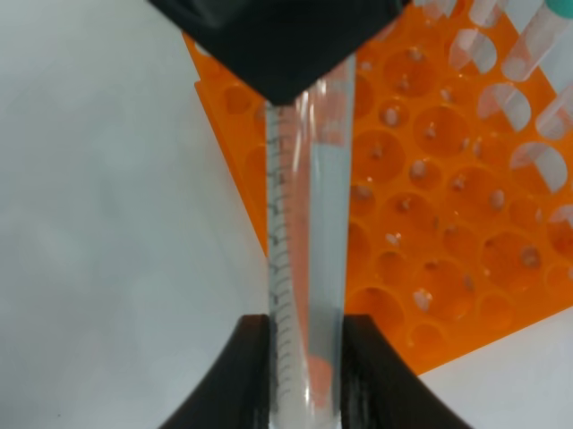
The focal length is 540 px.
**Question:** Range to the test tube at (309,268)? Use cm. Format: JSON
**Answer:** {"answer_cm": 10.8}

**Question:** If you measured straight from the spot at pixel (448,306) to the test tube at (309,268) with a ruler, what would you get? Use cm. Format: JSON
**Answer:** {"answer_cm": 17.0}

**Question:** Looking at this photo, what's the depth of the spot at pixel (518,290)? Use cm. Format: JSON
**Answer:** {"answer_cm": 26.0}

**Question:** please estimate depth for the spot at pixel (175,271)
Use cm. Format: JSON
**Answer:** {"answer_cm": 30.3}

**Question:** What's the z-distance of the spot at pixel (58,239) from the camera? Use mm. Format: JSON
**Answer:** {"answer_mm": 305}

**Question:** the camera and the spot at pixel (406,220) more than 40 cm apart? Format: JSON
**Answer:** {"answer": false}

